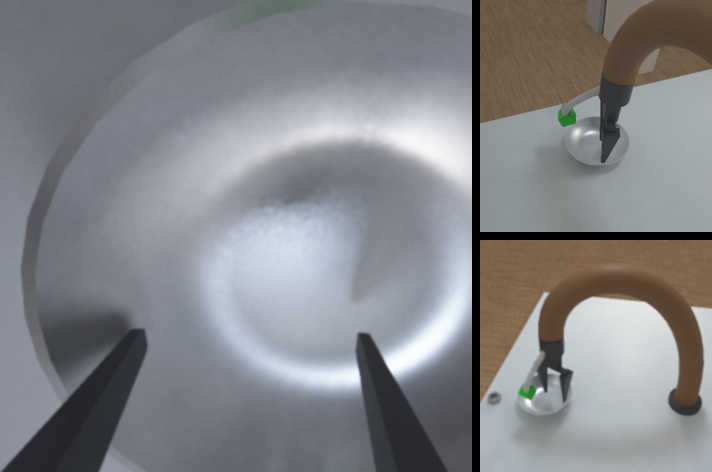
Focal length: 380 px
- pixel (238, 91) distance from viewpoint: 8.1 centimeters
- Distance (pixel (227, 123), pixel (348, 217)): 4.4 centimeters
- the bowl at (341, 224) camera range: 10.7 centimeters
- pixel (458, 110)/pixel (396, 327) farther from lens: pixel (396, 327)
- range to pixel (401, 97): 8.2 centimeters
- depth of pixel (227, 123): 8.9 centimeters
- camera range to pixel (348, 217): 10.6 centimeters
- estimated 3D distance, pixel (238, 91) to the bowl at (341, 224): 4.9 centimeters
